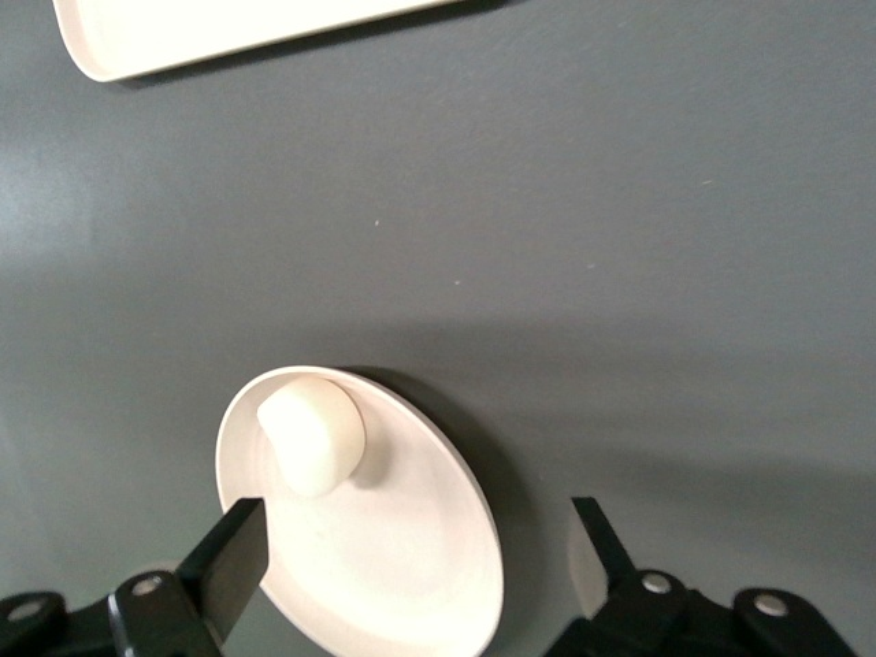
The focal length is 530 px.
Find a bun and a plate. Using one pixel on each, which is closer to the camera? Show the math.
Bun: pixel (311, 434), depth ≈ 28.2 cm
Plate: pixel (397, 549), depth ≈ 32.1 cm
Comparison: 28.2 < 32.1
Answer: bun
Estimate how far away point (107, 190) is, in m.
0.355
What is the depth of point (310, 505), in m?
0.346
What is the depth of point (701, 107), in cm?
19.4
